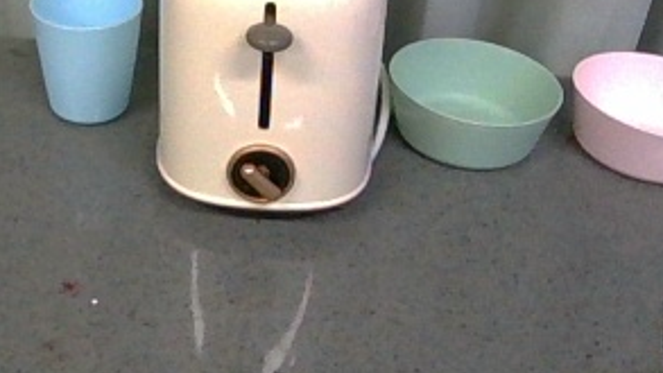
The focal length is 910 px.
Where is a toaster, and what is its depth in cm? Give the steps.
Location: (270, 23)
Opposite edges: (158, 35), (382, 38)
Apparent size = sqrt((382 - 158)^2 + (38 - 35)^2) = 224 px
Actual size: about 12.3 cm
Depth = focal length * actual size / apparent size = 910 * 12.3 / 224 = 50.0 cm
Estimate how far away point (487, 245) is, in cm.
54.4
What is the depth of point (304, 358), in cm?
46.1
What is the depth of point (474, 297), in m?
0.504
